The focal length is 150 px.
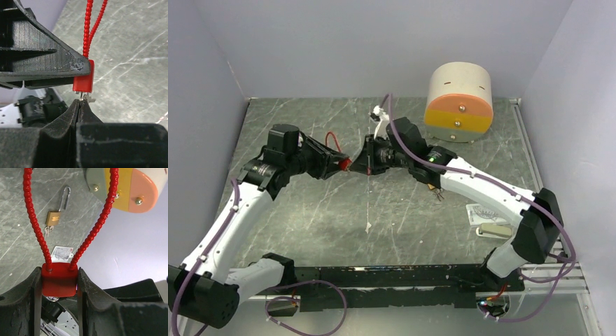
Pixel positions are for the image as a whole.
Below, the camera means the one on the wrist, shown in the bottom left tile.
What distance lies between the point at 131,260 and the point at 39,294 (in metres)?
0.748

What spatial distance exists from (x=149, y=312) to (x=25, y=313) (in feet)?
0.206

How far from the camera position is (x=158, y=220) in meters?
0.787

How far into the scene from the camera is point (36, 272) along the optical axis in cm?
12.2

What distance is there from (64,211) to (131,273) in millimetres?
480

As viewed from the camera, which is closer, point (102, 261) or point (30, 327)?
point (30, 327)

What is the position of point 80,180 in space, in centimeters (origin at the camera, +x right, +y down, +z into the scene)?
(-1.2, -25.3, 53.4)

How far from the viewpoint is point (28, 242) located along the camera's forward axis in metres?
0.442

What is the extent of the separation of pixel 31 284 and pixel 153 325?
8.1 centimetres

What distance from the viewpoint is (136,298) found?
188mm

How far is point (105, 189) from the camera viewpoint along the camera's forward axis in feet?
1.701

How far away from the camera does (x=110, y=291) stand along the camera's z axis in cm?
19.1

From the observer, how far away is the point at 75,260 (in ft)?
0.416

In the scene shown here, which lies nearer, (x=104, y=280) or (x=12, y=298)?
(x=12, y=298)

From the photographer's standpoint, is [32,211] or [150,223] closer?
[32,211]

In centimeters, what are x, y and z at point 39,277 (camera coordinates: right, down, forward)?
(-3.4, 2.0, 11.3)

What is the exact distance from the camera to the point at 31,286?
3.60 inches
